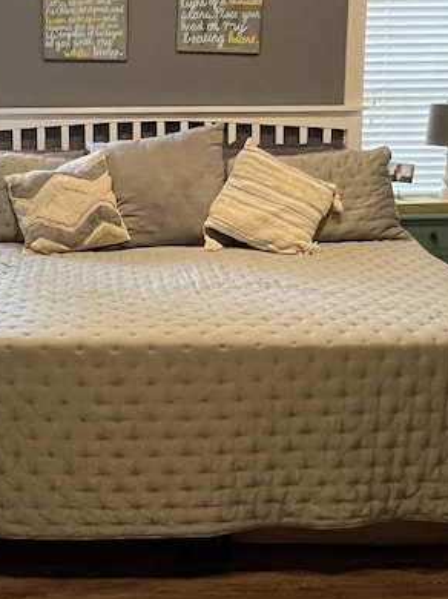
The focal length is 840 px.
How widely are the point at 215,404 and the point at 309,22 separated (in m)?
2.46

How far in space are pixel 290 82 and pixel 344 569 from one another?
2.39 meters

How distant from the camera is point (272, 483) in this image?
228cm

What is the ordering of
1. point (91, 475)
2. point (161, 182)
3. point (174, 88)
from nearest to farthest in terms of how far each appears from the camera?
1. point (91, 475)
2. point (161, 182)
3. point (174, 88)

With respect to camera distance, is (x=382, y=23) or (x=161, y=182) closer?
(x=161, y=182)

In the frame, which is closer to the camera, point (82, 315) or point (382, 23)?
point (82, 315)

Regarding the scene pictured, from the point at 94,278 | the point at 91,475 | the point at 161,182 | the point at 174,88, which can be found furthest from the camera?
the point at 174,88

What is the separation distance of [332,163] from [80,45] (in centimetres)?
132

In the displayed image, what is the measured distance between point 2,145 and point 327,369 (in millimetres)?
2296

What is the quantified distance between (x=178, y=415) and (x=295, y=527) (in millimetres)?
469

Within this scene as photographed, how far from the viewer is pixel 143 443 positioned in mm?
2195

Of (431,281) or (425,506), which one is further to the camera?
(431,281)

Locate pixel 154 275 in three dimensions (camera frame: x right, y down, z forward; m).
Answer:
(-0.23, -0.08, 2.78)

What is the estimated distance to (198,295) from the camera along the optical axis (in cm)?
254

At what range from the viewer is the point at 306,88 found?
4096 mm

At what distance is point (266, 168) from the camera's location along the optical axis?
135 inches

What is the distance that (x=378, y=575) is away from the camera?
2495mm

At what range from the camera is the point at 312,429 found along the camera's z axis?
2.26 metres

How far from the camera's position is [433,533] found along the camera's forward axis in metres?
2.57

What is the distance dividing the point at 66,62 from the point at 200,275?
1.64 meters

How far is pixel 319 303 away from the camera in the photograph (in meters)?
2.51

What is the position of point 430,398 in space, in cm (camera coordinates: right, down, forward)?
(53, 25, 229)

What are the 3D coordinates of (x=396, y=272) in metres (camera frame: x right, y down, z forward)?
(0.57, -0.10, 2.93)
